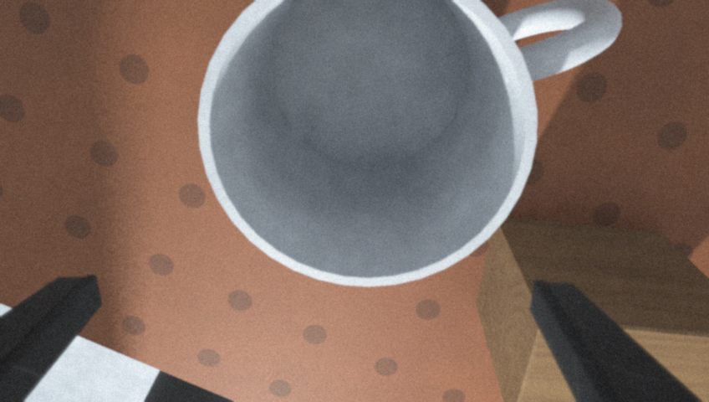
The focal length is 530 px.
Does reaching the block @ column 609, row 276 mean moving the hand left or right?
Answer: right
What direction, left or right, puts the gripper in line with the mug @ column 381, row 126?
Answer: right
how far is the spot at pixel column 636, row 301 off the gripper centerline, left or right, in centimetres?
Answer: right by 11.3 cm
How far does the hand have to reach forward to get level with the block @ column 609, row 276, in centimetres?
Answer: 8.8 cm
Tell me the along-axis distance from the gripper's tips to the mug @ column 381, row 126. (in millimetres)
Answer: 131 mm
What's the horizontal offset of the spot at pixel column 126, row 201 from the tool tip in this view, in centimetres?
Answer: left by 10.5 cm
